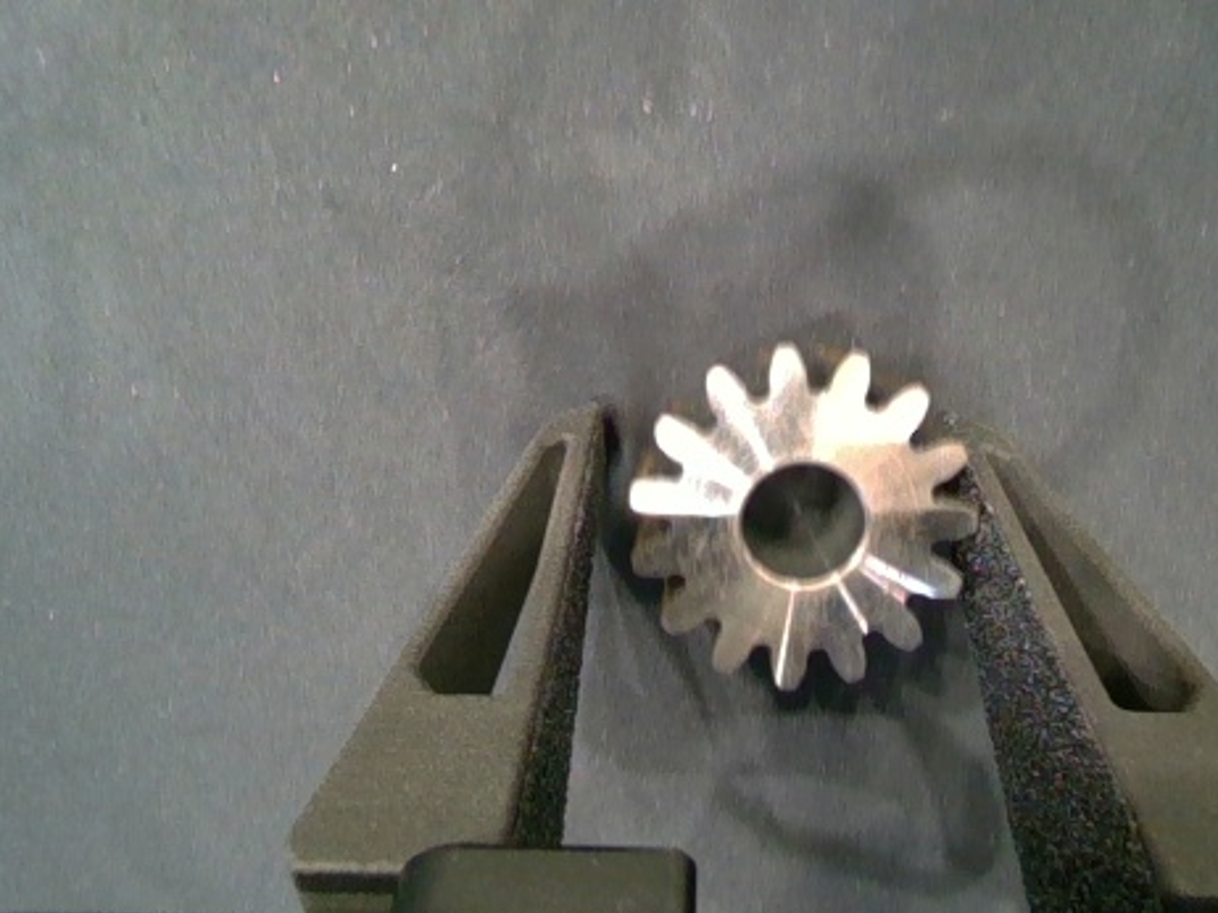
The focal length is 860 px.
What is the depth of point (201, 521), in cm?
12.5
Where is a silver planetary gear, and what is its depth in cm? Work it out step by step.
Position in the image: (797, 515)
Opposite edges: (780, 347), (817, 648)
Size in pixels = sqrt((817 - 780)^2 + (648 - 347)^2) = 303 px
Physical size: about 3.9 cm
Distance = focal length * physical size / size in pixels = 860 * 3.9 / 303 = 11.1 cm
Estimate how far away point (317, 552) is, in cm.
12.6
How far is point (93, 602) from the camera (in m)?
0.13
